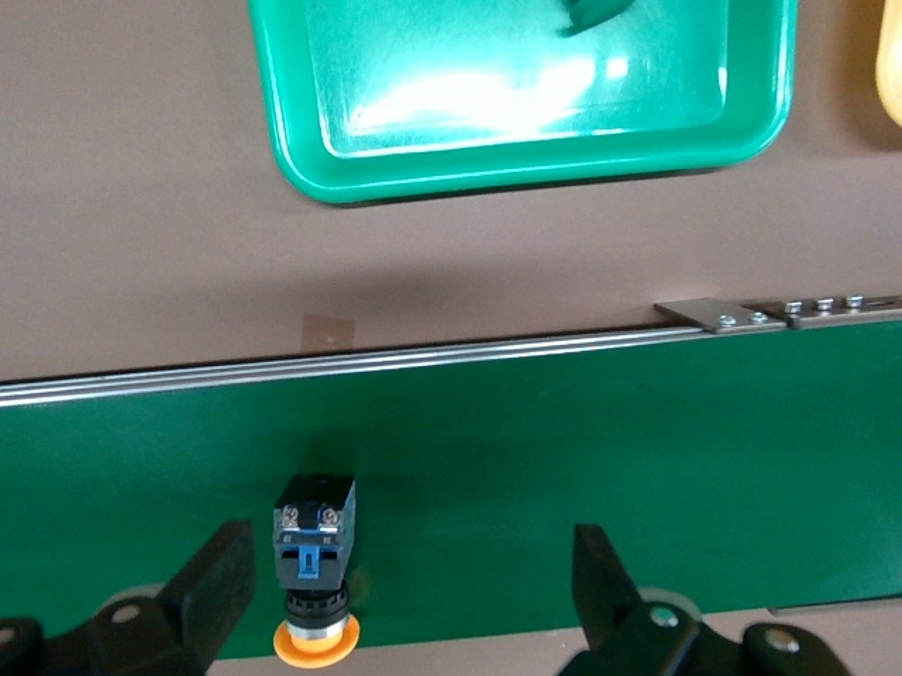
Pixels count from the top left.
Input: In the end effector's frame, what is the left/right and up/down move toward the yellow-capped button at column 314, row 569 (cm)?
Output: left: 4.6 cm, down: 4.1 cm
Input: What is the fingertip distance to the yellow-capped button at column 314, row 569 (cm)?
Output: approximately 8.3 cm
